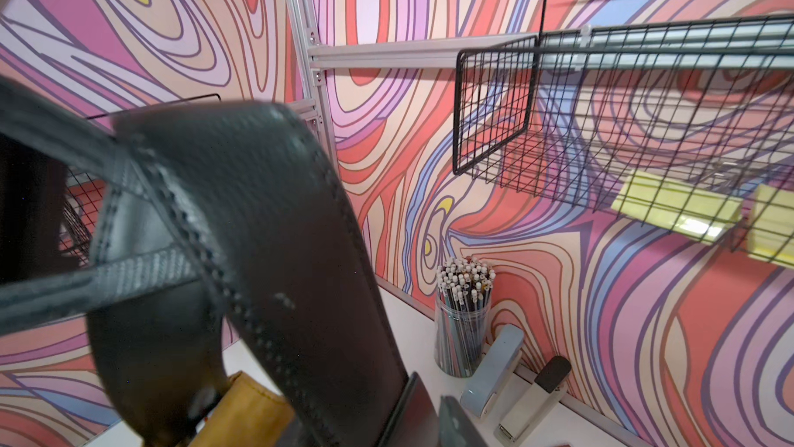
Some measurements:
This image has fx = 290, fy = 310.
Prompt: Looking at the image, how far left or right of the fingertips is the pencil cup? I need it in millimeters.
Response: right 121

Prompt: How far ahead, along the approach direction, is the pencil cup from the gripper fingers? I need it in millimeters.
Response: 292

Prompt: Does the grey stapler at pixel x=484, y=385 lie left or right of the jaws?
Response: right

